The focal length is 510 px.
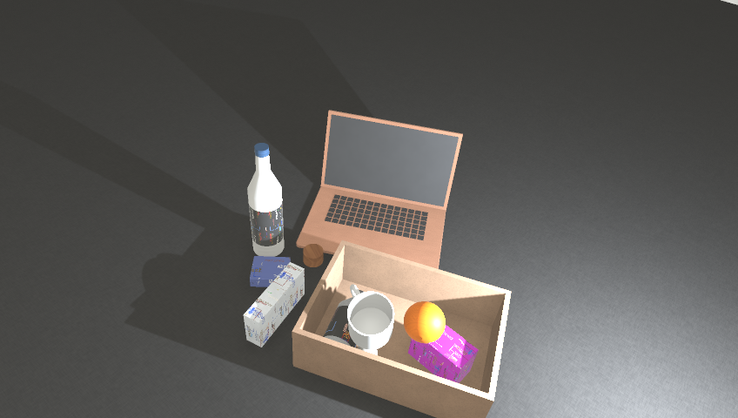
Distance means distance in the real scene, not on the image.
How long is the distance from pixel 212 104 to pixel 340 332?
1061mm

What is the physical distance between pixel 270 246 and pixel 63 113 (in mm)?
934

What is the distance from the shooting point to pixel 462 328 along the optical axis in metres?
1.12

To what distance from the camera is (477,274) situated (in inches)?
49.20

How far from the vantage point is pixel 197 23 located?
2213mm

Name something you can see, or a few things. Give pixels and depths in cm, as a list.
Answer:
- cylinder (312, 255): 120.9 cm
- box (446, 355): 97.5 cm

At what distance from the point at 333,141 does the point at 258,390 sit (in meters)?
0.68

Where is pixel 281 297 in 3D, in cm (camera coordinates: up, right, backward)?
(-18.3, -18.1, -104.6)

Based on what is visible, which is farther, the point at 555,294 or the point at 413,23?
the point at 413,23

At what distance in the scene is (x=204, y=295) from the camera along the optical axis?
1.14 metres

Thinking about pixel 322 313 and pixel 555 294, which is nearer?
pixel 322 313

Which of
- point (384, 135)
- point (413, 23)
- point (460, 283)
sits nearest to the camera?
point (460, 283)

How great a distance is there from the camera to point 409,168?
1.37 m

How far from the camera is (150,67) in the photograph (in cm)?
189.1

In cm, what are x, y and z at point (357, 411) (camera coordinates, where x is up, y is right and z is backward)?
(-38.5, -2.2, -96.4)

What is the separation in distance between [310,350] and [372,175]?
576mm

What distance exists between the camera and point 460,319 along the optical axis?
3.744 feet

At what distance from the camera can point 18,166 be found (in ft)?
4.63
